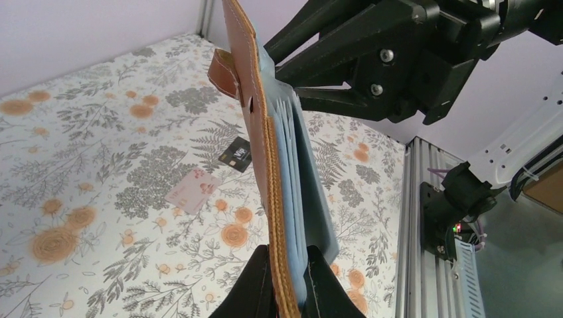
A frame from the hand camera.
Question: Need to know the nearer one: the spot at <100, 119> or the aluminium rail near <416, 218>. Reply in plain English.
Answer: That would be the spot at <100, 119>.

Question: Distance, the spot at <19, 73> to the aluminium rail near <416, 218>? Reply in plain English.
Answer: 30 in

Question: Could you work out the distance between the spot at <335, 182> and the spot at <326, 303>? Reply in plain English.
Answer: It's about 21 in.

